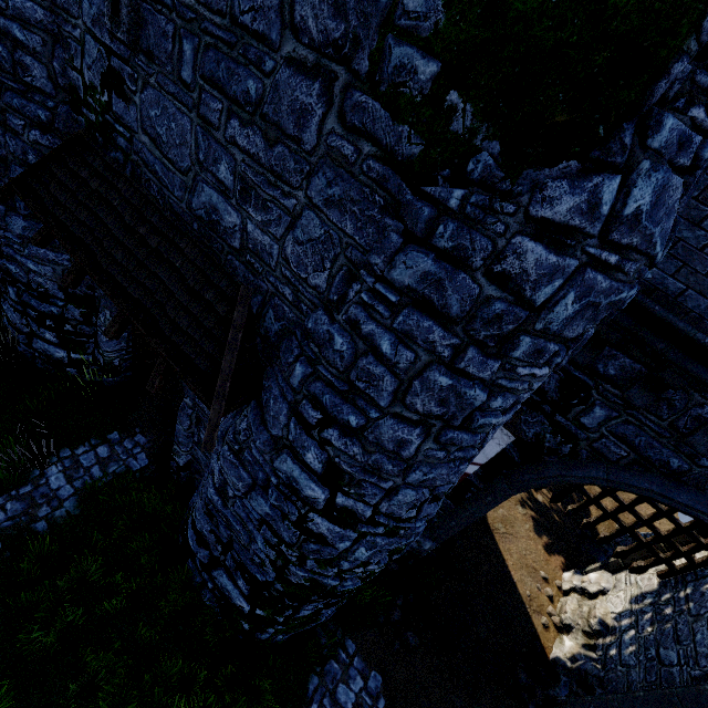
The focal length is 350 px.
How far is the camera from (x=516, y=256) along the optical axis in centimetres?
284

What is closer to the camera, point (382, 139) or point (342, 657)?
point (382, 139)

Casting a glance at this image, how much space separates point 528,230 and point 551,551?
45.0 ft

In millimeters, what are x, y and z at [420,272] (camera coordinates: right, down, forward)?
(617, -750, 3264)

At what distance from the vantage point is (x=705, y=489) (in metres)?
5.45

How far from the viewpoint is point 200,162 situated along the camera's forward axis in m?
4.67

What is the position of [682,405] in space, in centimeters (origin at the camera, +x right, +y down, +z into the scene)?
(487, 76, 526)

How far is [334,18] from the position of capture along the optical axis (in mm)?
3061

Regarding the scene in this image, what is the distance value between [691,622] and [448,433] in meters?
9.02

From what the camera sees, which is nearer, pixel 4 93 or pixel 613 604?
pixel 4 93

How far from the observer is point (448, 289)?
3.18m

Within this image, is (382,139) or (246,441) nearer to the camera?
(382,139)

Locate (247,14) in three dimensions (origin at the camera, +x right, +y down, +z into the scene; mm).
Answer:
(-1066, -3386, 3535)

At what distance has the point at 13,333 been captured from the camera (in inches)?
355

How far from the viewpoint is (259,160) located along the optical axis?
4086 mm

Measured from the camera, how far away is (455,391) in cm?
354

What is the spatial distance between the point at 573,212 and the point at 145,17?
18.0 ft

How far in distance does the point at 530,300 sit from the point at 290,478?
143 inches

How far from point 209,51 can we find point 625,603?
48.0 feet

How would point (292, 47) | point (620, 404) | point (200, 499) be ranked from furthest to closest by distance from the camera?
point (200, 499), point (620, 404), point (292, 47)

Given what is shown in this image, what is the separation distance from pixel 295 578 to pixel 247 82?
22.4ft

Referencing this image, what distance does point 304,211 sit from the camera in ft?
13.0

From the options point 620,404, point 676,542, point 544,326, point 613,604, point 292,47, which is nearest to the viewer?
point 544,326
